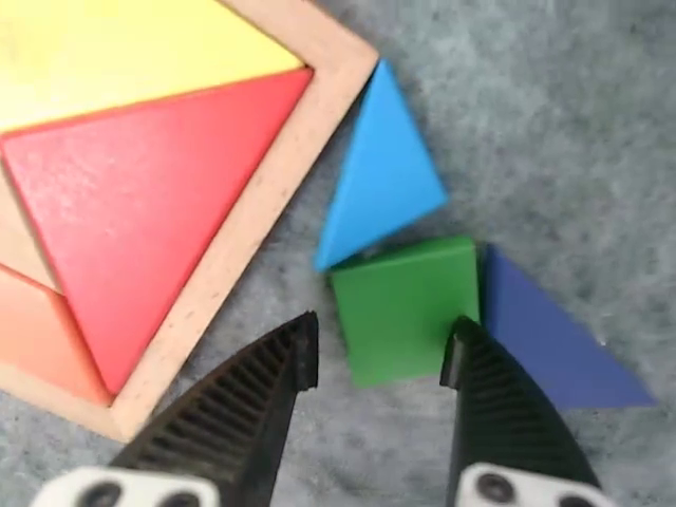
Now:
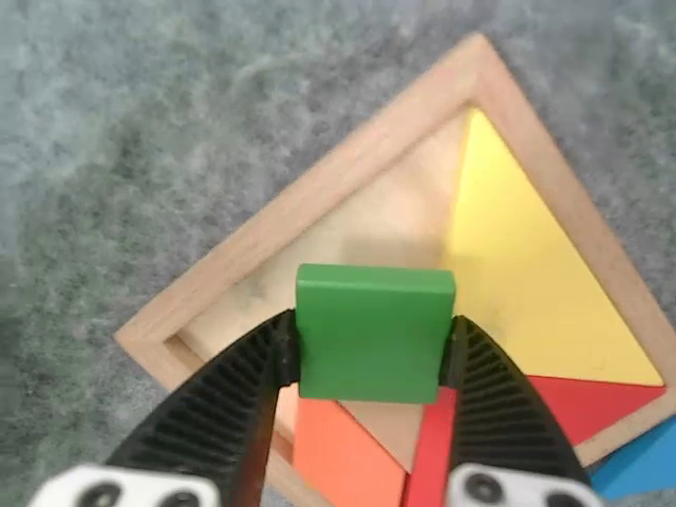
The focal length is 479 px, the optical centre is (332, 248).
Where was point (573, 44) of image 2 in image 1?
out of view
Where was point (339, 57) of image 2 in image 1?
out of view
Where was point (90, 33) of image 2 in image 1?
out of view
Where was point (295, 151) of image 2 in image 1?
out of view
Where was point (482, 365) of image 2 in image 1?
on the gripper
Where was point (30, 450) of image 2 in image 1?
out of view
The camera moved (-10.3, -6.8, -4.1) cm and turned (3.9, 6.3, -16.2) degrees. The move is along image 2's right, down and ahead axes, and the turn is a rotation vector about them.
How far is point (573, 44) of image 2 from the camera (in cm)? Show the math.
Same point in image 1: out of view, so can't triangulate
Estimated depth ~ 12.3 cm
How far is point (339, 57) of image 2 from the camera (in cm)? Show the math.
Same point in image 1: out of view, so can't triangulate
Estimated depth ~ 12.3 cm
